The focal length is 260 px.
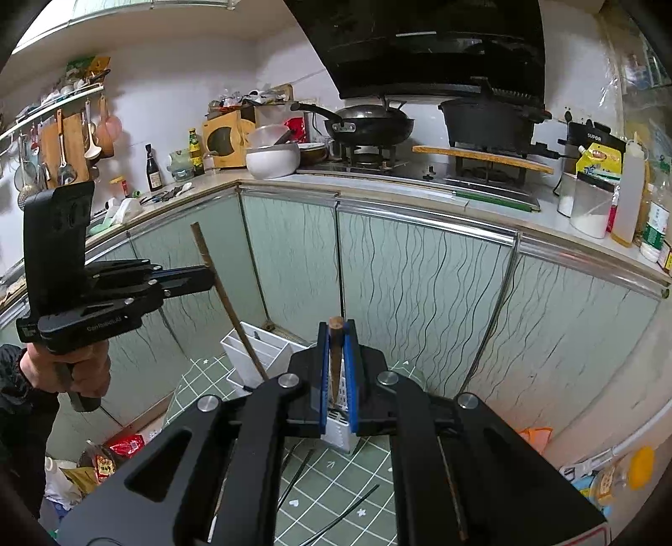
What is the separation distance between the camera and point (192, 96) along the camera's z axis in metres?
1.023

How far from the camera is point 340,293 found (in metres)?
0.805

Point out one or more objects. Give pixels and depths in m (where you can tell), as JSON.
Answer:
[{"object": "green mat", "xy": [336, 483], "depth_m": 0.319}, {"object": "white holder", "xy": [256, 349]}]

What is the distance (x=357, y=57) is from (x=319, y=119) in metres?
0.442

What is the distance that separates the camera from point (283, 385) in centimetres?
7.7

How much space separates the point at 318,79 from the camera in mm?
1080

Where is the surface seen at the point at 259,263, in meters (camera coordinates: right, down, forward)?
(-0.302, -0.022, 1.031)

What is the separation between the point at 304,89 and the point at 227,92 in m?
0.413

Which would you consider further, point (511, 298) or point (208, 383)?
point (208, 383)

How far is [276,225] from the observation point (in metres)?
0.848

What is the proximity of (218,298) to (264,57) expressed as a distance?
144.8cm

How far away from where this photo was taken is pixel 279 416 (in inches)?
2.54

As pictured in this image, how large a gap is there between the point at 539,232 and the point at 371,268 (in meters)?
0.431

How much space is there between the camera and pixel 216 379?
0.512 meters

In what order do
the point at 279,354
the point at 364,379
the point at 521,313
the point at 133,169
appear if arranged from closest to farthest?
the point at 364,379
the point at 279,354
the point at 521,313
the point at 133,169

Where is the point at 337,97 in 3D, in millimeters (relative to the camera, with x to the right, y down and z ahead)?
(23, -842, 1073)

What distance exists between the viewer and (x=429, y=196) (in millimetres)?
513

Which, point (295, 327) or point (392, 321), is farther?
point (295, 327)
